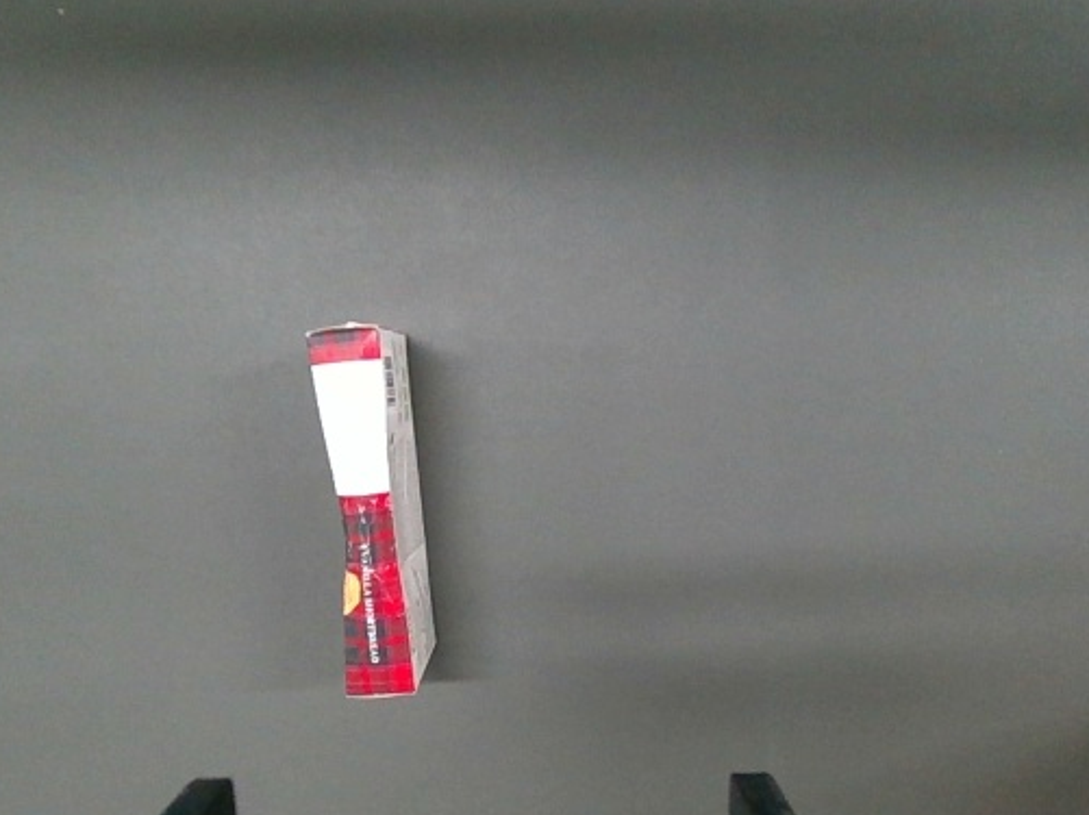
Input: I need the length of the carton @ (372,513). Use a full sentence.
Output: The actual length of the carton @ (372,513) is close to 213 mm.
Input: depth from camera for the carton @ (372,513)
Use a full sentence.
Output: In this image, the depth of the carton @ (372,513) is roughly 476 mm.
